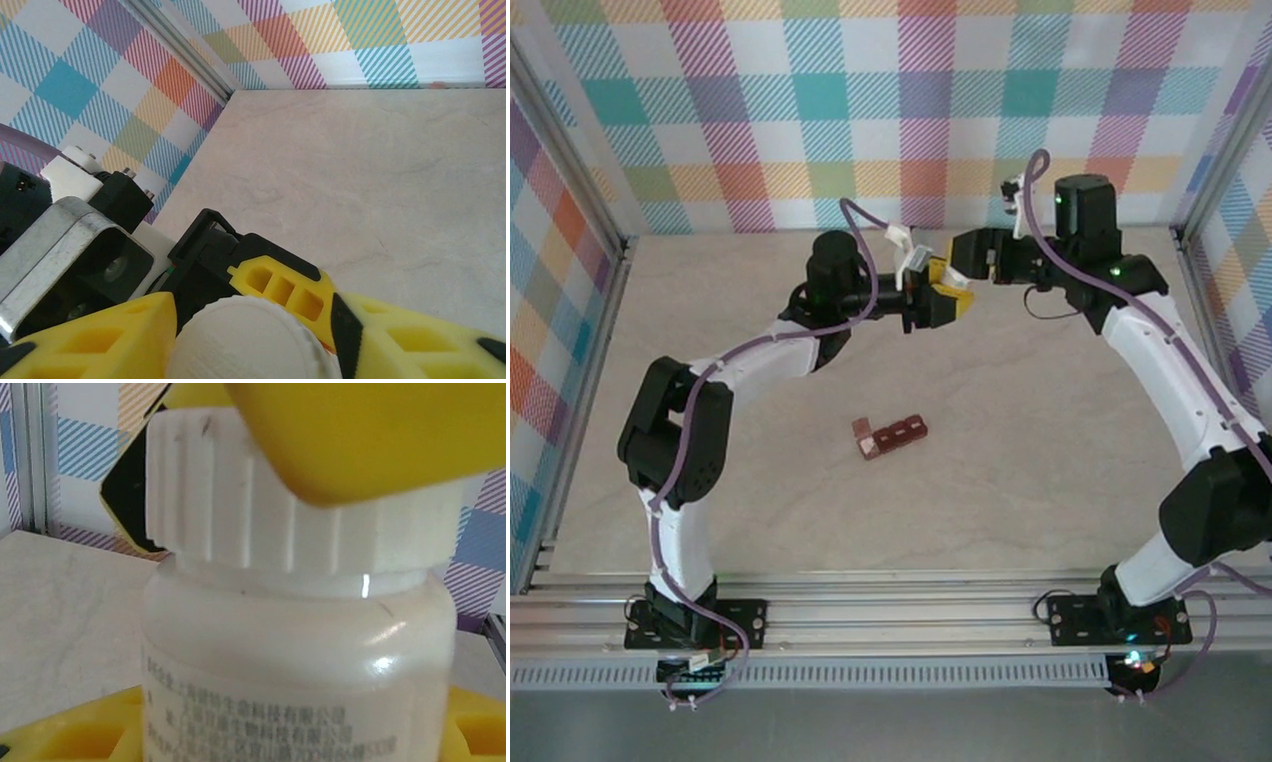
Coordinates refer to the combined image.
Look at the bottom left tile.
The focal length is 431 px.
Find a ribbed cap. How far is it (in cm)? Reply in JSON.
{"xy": [265, 501], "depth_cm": 4.7}
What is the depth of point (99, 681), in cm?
41.9
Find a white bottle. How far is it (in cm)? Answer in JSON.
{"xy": [296, 666], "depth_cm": 4.8}
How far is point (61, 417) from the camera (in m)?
0.619
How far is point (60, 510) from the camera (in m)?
0.683
